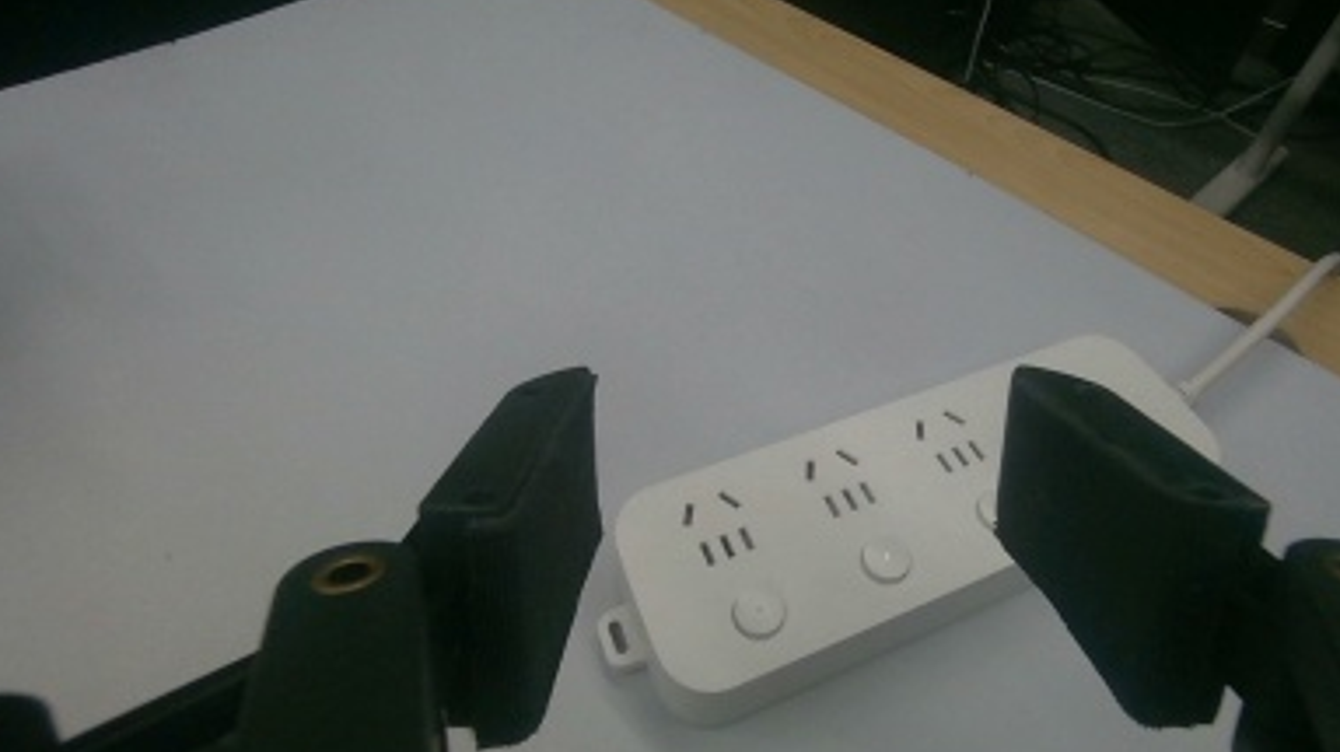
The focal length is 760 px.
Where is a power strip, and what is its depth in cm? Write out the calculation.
Position in the image: (813, 550)
Opposite edges: (851, 417), (943, 625)
Size in pixels = √((943 - 851)² + (625 - 417)²) = 227 px
Physical size ≈ 7.1 cm
Distance from the camera = focal length × physical size / size in pixels = 760 × 7.1 / 227 = 23.8 cm
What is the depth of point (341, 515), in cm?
26.3
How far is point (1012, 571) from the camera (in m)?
0.231
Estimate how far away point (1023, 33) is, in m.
1.978
